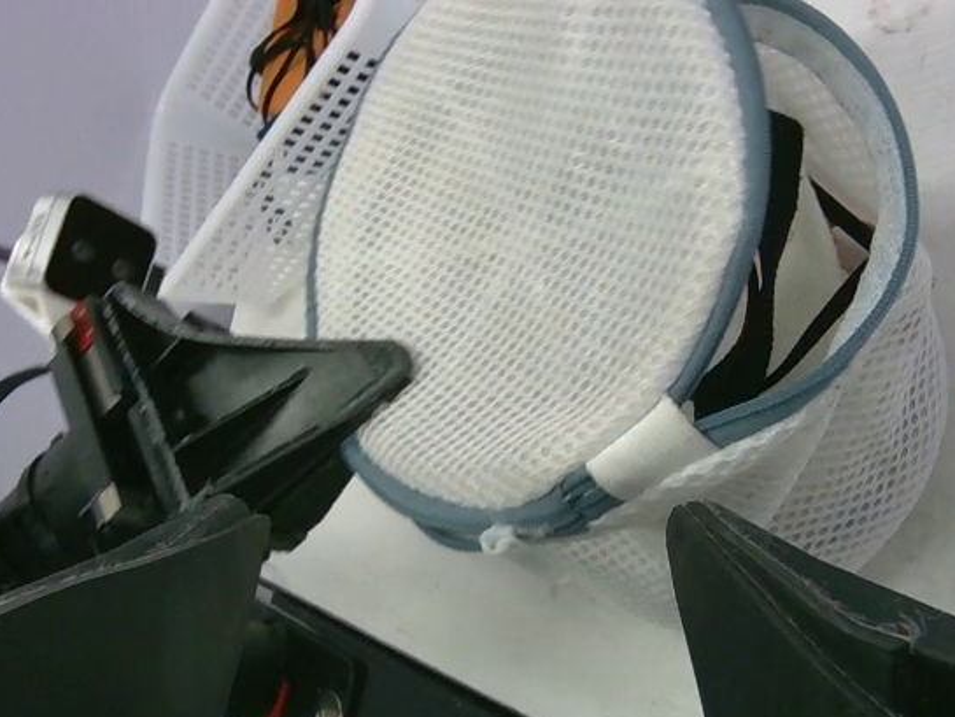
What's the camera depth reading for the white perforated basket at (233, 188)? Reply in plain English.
Seen from the camera, the white perforated basket at (233, 188) lies at a depth of 49.1 centimetres.
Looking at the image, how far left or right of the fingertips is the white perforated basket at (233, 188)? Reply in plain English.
The sideways correction needed to align the end effector with the white perforated basket at (233, 188) is 15.4 centimetres left.
